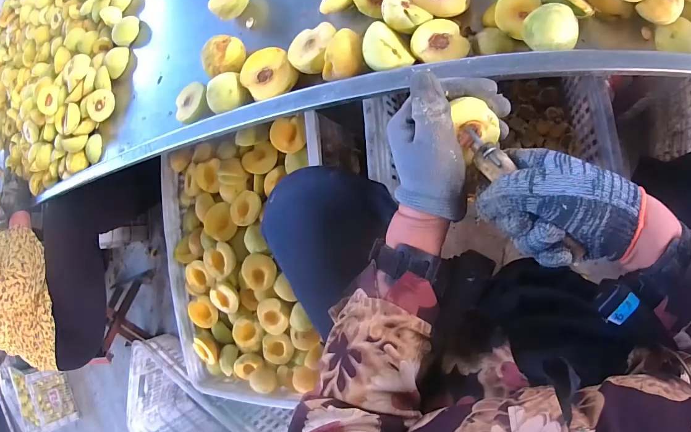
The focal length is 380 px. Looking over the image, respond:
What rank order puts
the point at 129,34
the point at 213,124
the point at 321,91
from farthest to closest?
1. the point at 129,34
2. the point at 213,124
3. the point at 321,91

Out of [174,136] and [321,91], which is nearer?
[321,91]

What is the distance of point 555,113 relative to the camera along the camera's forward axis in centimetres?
60.7

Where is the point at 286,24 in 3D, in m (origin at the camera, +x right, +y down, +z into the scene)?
(-0.085, -0.261, 0.469)

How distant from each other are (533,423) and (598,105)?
44.8 cm

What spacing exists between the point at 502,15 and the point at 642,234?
0.261m

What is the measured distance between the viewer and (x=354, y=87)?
0.373 m

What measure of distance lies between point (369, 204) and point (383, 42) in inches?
6.41

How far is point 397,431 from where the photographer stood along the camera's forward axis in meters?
0.272

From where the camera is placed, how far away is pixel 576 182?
8.71 inches

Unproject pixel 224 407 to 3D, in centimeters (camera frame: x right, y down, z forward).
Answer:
(-26.9, 39.9, 70.9)

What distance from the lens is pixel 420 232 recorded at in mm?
298

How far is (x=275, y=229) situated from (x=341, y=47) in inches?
7.92

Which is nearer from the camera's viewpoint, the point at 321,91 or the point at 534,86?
the point at 321,91

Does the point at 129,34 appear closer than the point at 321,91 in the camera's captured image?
No

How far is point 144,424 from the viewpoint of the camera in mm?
848

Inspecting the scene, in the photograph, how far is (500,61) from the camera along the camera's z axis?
1.030 feet

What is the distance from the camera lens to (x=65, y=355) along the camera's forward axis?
2.431 ft

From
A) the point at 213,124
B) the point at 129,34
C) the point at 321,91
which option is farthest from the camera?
the point at 129,34

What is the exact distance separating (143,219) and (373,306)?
3.310 ft

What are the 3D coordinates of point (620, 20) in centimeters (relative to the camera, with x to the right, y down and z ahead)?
(30.7, -23.9, 31.2)

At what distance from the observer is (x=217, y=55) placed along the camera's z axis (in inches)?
17.23

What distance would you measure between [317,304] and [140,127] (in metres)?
0.463
